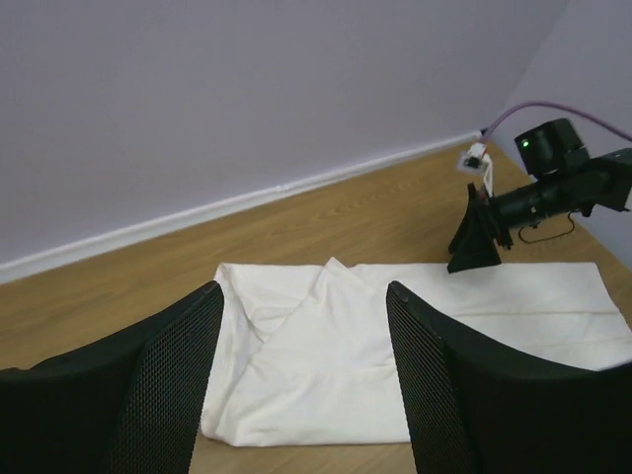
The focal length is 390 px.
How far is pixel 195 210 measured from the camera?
64.1 cm

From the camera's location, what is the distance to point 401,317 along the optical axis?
12.5 cm

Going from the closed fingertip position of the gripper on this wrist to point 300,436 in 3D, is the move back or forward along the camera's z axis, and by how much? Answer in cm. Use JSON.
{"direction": "forward", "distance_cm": 31.2}

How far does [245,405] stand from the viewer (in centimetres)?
47.4

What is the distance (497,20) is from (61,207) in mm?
749

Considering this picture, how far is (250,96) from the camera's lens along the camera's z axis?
53.2 cm

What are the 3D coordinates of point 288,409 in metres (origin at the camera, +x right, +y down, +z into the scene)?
(-0.037, 0.208, 0.478)

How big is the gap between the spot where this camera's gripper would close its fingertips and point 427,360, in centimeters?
6.3

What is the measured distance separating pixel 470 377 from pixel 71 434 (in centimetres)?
6.7

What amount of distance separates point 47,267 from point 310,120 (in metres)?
0.446

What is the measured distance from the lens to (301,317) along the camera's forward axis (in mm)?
556

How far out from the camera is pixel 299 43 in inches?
19.87

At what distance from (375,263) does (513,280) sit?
0.245 m

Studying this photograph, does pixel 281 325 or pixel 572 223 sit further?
pixel 572 223

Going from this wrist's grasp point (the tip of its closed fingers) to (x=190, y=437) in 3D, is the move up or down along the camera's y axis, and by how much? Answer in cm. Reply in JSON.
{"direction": "down", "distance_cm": 4.0}

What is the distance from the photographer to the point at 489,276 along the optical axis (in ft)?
2.164

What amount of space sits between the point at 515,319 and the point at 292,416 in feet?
1.267

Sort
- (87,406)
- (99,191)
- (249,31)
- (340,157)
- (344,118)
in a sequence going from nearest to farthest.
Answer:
(87,406) → (249,31) → (99,191) → (344,118) → (340,157)

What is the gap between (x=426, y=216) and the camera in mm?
721

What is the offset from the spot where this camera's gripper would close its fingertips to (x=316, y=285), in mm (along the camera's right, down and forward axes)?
(3, 48, 434)

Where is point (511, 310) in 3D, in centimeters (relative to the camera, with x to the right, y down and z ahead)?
(31.3, 11.2, 62.4)

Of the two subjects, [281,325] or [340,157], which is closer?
[281,325]

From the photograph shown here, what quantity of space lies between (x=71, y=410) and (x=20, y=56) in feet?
1.453

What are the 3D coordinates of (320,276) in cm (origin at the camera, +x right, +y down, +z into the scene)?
(0.3, 5.2, 59.3)

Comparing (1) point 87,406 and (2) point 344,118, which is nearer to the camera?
(1) point 87,406

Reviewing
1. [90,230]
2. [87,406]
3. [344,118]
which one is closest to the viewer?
[87,406]

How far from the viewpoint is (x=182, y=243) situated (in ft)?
1.979
